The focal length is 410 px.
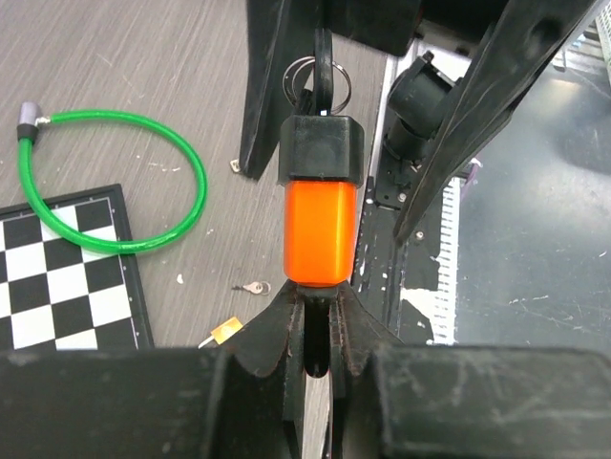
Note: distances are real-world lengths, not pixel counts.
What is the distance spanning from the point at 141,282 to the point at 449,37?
40.7cm

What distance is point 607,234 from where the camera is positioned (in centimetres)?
56.0

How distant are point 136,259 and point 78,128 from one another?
20.7 cm

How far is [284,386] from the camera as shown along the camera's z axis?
7.1cm

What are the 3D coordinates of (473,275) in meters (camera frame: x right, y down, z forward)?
(0.211, 0.058, 0.512)

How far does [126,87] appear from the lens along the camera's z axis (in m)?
0.567

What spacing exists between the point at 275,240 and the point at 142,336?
17.8 cm

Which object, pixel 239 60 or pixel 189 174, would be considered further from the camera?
pixel 239 60

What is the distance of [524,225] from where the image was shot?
1.807 ft

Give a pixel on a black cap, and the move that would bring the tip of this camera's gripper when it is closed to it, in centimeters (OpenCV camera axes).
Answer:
[319, 147], offset (0.0, -3.8, -4.9)

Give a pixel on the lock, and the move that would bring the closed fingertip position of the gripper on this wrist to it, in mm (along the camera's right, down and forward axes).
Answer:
(319, 232), offset (0, -18, -47)

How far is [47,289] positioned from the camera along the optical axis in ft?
1.410

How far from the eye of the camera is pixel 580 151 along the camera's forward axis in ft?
2.024

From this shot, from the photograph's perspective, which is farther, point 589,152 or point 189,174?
point 589,152

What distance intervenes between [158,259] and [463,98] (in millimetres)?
420

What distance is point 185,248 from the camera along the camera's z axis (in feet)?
1.594

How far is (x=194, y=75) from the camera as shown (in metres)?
0.589

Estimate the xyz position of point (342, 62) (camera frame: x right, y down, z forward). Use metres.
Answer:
(0.057, -0.257, 0.633)

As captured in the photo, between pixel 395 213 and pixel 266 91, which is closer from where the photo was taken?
pixel 266 91
